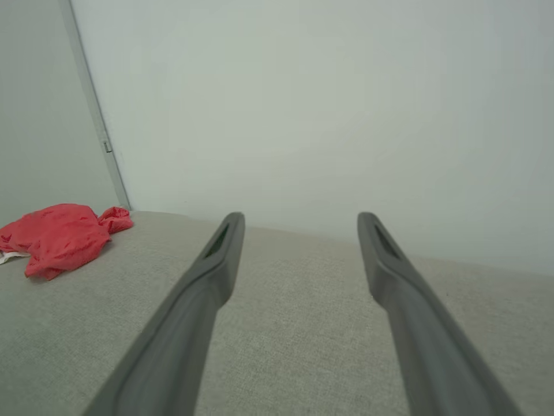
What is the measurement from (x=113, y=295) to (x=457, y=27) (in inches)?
25.33

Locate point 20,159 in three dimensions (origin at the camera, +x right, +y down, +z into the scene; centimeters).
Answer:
(-65.6, -12.5, 74.5)

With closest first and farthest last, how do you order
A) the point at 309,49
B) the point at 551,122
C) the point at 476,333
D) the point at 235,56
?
the point at 476,333, the point at 551,122, the point at 309,49, the point at 235,56

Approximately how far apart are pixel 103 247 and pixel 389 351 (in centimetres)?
46.9

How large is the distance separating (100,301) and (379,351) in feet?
1.06

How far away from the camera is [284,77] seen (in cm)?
59.4

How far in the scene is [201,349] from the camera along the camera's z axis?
73mm

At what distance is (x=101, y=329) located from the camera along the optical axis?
313mm

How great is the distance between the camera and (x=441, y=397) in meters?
0.05

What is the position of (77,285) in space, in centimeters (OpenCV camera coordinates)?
(-26.6, 10.3, 38.9)

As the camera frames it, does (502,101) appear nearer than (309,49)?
Yes

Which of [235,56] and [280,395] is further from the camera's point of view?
[235,56]

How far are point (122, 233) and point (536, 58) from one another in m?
0.76

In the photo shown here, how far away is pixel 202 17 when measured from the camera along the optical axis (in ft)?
2.08

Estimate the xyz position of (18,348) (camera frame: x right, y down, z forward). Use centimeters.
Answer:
(-26.9, 14.6, 30.0)

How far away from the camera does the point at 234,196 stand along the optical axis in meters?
0.78

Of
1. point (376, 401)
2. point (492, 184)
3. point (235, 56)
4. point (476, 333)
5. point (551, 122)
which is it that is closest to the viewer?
point (376, 401)

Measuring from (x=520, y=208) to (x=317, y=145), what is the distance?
15.92 inches

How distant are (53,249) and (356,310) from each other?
1.459 feet

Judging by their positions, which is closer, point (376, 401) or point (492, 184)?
point (376, 401)

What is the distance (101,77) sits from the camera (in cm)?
85.5

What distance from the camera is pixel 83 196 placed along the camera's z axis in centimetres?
90.2

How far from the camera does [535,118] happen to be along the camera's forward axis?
41.8 centimetres
